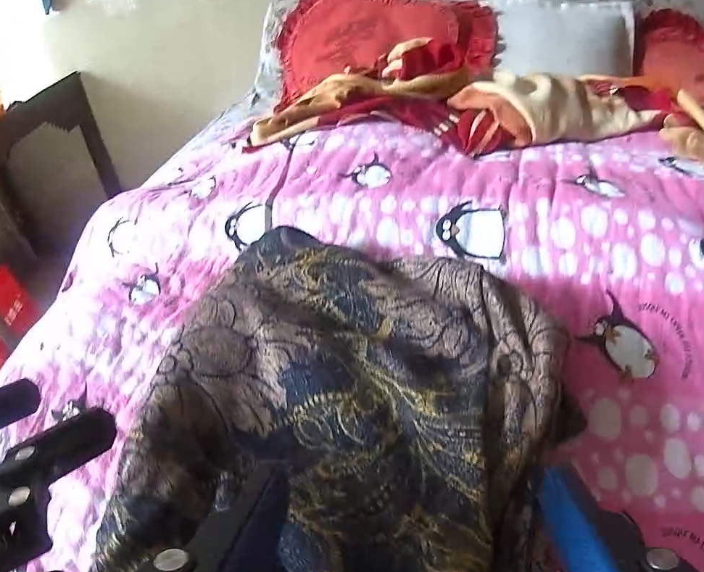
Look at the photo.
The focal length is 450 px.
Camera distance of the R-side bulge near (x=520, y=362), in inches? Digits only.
7.8

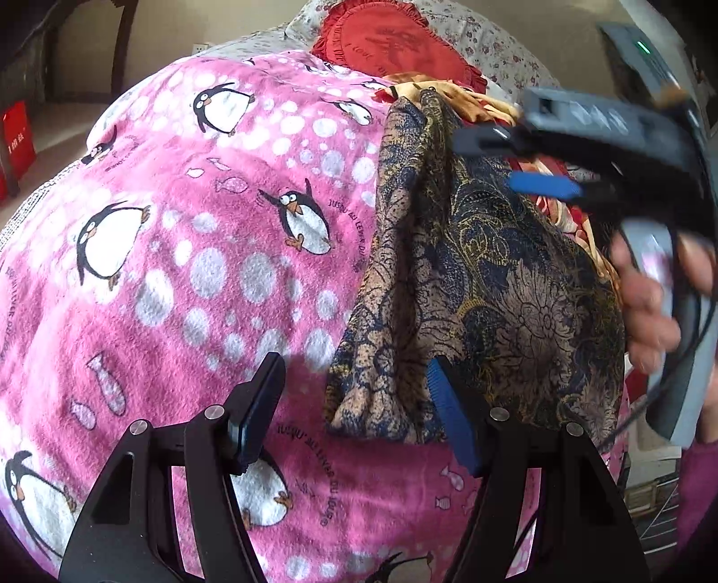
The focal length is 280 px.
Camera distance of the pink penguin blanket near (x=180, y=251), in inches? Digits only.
4.2

